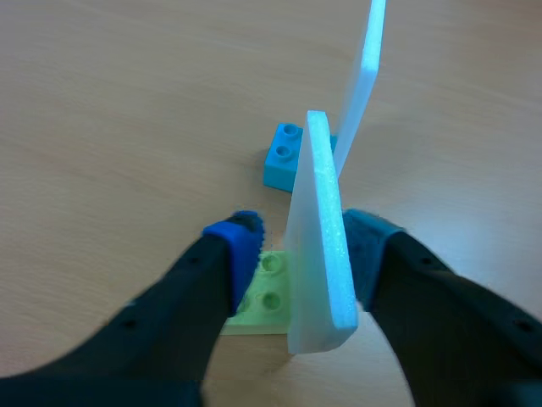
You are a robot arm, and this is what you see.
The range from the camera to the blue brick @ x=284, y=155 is 17.0cm.
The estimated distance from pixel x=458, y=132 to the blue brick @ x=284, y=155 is 13.2cm.
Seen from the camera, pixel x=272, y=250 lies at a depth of 16.4cm.
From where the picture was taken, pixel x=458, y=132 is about 22.3cm away.
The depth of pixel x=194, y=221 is 16.8cm.
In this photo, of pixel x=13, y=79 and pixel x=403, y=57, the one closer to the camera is pixel x=13, y=79.
